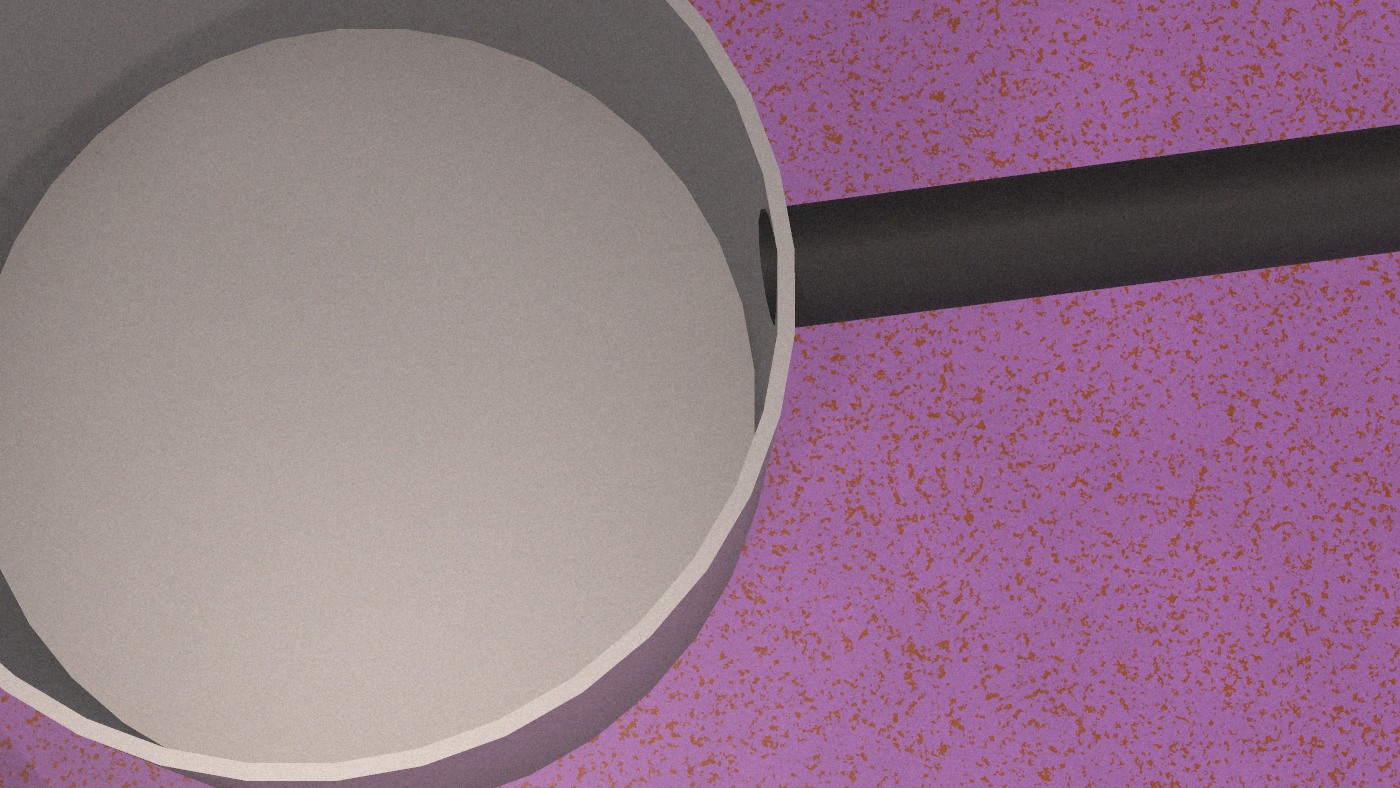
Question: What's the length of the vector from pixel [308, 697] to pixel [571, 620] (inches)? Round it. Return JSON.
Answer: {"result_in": 2}

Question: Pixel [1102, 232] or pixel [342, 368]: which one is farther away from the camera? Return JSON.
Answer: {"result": "pixel [342, 368]"}

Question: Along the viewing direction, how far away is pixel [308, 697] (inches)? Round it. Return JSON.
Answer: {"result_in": 24}

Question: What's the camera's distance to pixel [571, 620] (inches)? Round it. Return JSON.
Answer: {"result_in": 24}

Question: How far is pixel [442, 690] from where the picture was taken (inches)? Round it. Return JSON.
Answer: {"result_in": 24}

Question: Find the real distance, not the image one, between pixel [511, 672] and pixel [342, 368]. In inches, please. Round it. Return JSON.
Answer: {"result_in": 3}

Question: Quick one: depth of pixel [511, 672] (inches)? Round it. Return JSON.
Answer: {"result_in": 24}

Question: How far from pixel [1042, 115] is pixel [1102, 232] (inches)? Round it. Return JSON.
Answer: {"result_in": 5}

